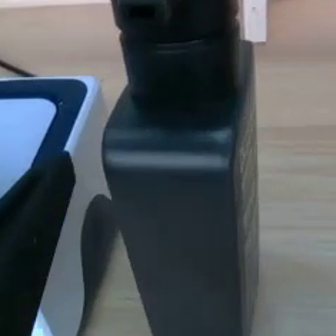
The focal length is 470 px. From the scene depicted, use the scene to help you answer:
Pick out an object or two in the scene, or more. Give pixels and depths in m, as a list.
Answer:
- dark bottle (183, 199): 0.123 m

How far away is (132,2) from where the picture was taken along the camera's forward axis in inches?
4.08

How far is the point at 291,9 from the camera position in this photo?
419mm

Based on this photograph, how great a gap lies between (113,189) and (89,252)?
0.08 m

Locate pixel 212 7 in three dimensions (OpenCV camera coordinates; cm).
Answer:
(1.0, -3.5, 10.6)

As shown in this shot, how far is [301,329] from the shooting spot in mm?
186

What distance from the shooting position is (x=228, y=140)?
0.376 feet

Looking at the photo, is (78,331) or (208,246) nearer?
(208,246)

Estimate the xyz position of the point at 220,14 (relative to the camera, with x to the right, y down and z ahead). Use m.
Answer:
(0.012, -0.035, 0.108)

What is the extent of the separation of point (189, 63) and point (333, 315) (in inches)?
5.17

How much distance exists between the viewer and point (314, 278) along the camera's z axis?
20.4 cm

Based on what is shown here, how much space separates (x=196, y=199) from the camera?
12.2 cm

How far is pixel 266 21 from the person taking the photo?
1.332 feet

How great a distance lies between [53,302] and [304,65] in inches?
10.12

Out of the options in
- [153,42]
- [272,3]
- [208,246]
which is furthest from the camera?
[272,3]

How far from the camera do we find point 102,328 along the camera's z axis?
0.658 feet

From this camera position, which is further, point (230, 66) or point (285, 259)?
point (285, 259)

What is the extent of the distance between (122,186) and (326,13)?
1.131ft
